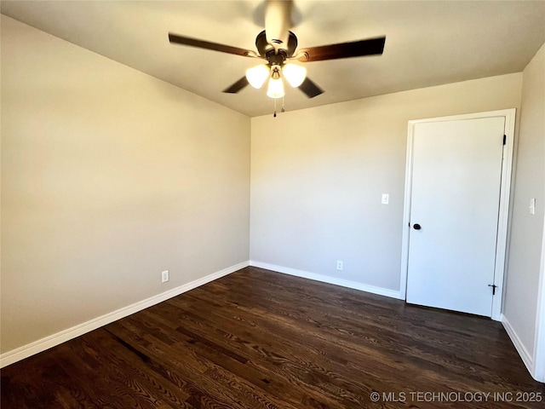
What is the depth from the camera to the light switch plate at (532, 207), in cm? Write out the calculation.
Edges: (532, 198), (532, 214)
Physical size across the view ≈ 12.9 cm
Apparent size = 214 - 198 = 16 px
Focal length ≈ 240 px
Distance from the camera = focal length × physical size / apparent size = 240 × 12.9 / 16 = 193.5 cm
